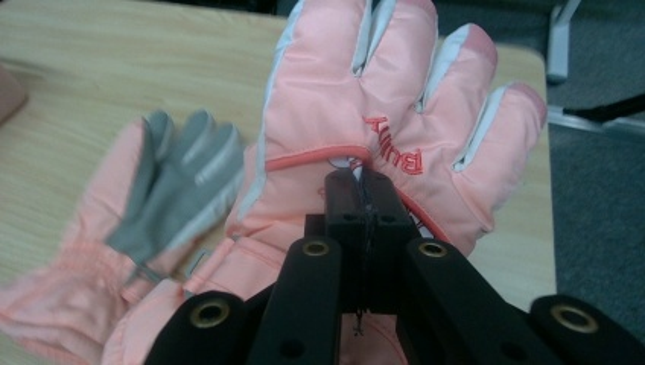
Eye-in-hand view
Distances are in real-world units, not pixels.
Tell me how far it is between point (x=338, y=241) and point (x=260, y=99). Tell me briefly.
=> The straight-line distance between point (x=338, y=241) and point (x=260, y=99) is 12.0 inches.
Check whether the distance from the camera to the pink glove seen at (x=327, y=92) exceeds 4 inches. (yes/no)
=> yes
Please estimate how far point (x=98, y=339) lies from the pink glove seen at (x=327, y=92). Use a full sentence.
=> Going straight from point (x=98, y=339) to the pink glove seen at (x=327, y=92) covers 8.0 inches.
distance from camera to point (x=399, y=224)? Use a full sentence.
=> The estimated depth of point (x=399, y=224) from the camera is 3.0 inches.
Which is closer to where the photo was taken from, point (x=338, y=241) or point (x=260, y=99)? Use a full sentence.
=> Between point (x=338, y=241) and point (x=260, y=99), the one that comes first in depth is point (x=338, y=241).
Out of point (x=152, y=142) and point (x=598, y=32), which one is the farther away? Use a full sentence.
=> Of point (x=152, y=142) and point (x=598, y=32), the one with the larger depth is point (x=598, y=32).
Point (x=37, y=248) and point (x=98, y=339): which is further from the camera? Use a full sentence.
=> Between point (x=37, y=248) and point (x=98, y=339), the more distant from the lens is point (x=37, y=248).
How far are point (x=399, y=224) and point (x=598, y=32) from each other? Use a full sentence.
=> The real-world distance between point (x=399, y=224) and point (x=598, y=32) is approximately 71.9 inches.
